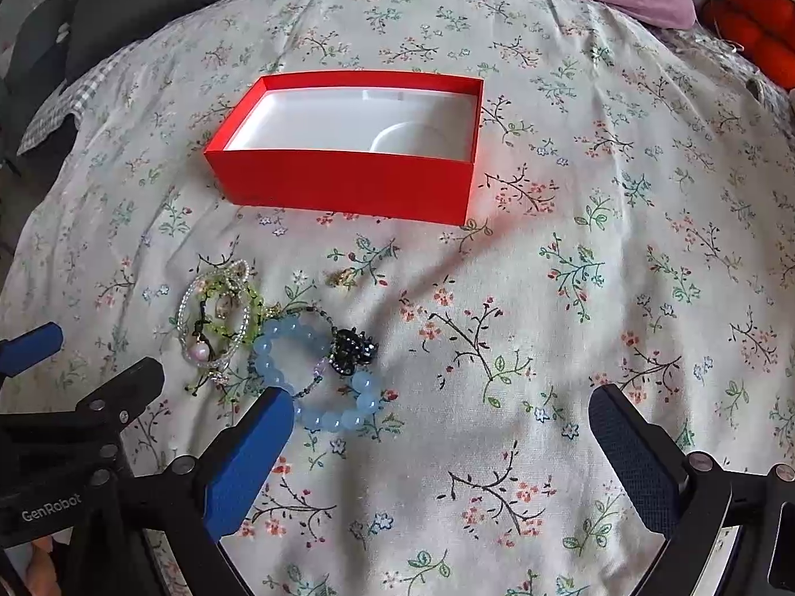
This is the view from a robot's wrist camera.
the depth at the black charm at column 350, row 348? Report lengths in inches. The black charm at column 350, row 348 sits about 7.1 in away.
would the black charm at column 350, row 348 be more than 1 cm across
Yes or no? yes
